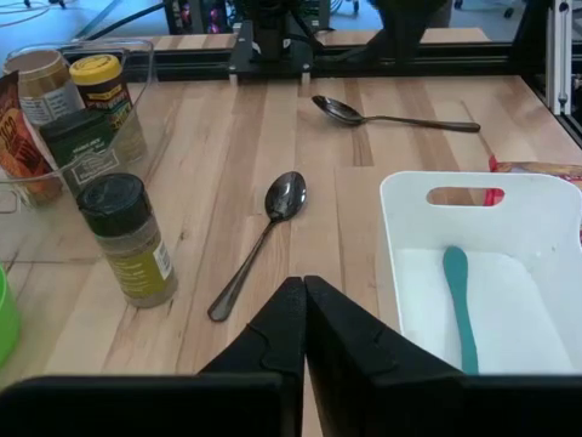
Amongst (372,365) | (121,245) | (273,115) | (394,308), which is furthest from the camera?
(273,115)

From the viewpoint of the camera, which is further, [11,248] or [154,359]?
[11,248]

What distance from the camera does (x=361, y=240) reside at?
14.25 inches

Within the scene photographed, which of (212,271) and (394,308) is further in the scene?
(212,271)

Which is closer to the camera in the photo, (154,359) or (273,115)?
(154,359)

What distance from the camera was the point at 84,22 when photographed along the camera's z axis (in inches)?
136.50

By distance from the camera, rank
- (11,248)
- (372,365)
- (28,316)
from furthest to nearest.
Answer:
(11,248), (28,316), (372,365)

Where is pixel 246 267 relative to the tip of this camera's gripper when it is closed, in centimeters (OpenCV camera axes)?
(-4.3, 2.2, 23.0)

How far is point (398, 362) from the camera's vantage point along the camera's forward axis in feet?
0.203

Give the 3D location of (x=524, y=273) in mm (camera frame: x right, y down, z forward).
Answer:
(191, 45, 329)

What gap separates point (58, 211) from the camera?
1.086 ft

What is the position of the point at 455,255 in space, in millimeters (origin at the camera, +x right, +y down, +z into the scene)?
(139, 31, 339)

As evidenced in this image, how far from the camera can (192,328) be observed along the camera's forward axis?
11.77 inches

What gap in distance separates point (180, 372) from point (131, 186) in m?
0.135

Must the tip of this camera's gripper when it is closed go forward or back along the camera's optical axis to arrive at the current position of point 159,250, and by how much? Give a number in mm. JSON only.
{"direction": "forward", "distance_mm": 181}

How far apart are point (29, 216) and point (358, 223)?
29.3 centimetres

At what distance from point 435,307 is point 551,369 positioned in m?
0.081

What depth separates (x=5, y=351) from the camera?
0.276 metres

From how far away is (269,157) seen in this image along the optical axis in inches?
18.03

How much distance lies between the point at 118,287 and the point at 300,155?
243mm

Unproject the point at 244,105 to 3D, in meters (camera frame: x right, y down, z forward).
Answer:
(-0.066, -0.158, 0.547)

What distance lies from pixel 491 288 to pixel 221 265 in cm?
22.3

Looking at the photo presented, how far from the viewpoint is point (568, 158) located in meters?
0.445

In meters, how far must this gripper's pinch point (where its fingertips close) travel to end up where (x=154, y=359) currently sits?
0.217

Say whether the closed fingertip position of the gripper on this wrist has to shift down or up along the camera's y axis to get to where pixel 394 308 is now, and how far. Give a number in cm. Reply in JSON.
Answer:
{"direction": "down", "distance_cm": 3.2}

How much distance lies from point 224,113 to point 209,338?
33.4 centimetres

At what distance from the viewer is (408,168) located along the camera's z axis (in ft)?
1.438
